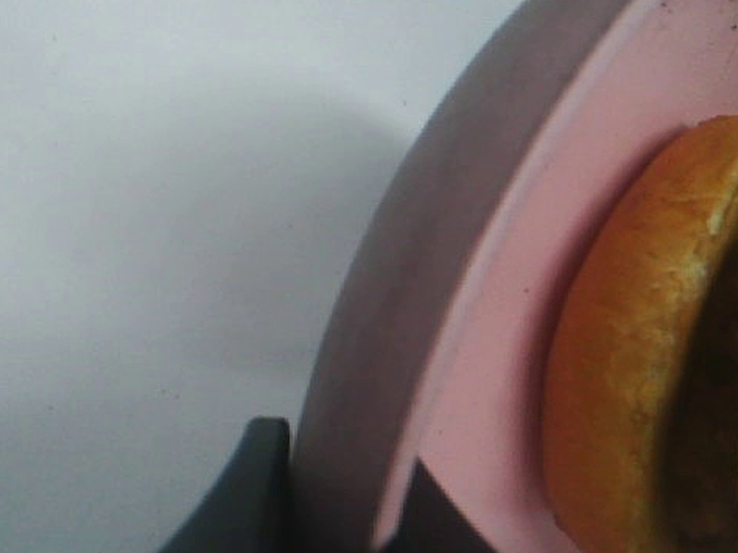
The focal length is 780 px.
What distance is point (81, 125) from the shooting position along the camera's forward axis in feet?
0.73

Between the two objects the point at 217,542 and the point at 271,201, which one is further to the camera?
the point at 271,201

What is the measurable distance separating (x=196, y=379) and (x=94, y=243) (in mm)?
64

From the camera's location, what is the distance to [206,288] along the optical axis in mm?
264

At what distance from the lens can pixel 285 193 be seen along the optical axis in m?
0.28

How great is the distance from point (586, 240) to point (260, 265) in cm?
15.5

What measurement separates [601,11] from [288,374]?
0.23 metres

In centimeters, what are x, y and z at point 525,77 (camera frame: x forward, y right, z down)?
(8.5, 1.7, -2.1)

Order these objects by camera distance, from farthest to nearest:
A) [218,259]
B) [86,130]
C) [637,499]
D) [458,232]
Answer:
1. [218,259]
2. [86,130]
3. [637,499]
4. [458,232]

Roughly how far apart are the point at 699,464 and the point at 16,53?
0.19 m

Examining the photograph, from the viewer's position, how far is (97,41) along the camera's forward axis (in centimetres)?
22.2

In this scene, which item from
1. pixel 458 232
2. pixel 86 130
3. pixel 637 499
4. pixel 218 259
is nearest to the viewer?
pixel 458 232

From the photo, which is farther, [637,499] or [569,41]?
[637,499]

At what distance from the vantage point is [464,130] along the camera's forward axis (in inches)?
3.42

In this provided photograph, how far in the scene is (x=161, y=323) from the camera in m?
0.26

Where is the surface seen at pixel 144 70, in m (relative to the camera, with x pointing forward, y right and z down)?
(0.233, -0.068, -0.062)

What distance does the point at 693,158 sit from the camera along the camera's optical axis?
5.50 inches

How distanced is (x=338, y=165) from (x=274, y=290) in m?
0.05

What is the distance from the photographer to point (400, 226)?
0.283 ft

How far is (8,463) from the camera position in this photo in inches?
9.07

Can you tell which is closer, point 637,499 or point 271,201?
point 637,499

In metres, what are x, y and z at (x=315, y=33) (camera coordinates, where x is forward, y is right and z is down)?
(0.273, -0.019, -0.085)

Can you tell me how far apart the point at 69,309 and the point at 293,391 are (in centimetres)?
10.0
